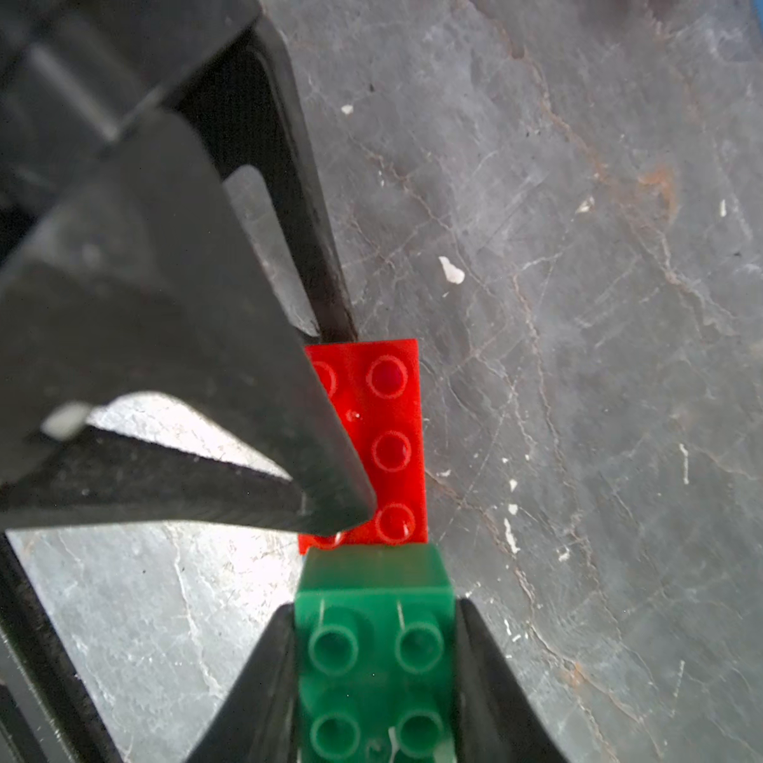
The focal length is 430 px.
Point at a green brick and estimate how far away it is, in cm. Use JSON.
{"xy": [374, 597], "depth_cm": 8.3}
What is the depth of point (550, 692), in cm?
17.4
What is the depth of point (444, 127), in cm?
15.3
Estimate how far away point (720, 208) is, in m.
0.16
